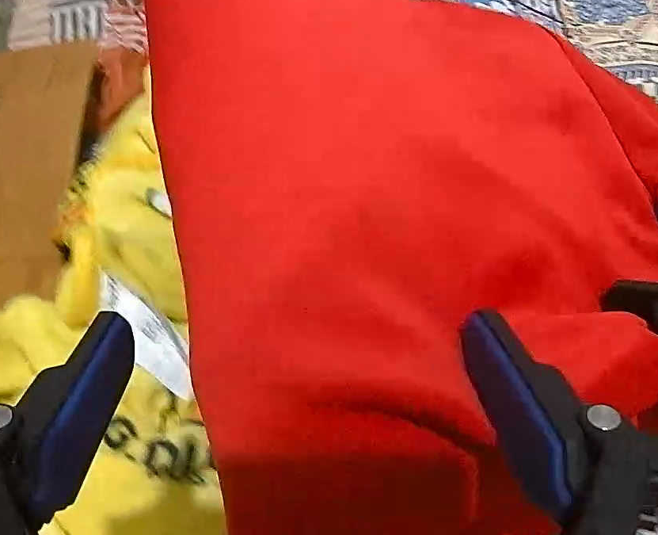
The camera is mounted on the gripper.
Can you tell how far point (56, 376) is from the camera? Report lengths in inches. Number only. 3.4
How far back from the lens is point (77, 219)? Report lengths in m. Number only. 0.351
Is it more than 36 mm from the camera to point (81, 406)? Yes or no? yes
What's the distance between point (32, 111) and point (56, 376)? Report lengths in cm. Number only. 50.0
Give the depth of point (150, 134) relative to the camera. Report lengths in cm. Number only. 38.2
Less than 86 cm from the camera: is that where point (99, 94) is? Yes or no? yes
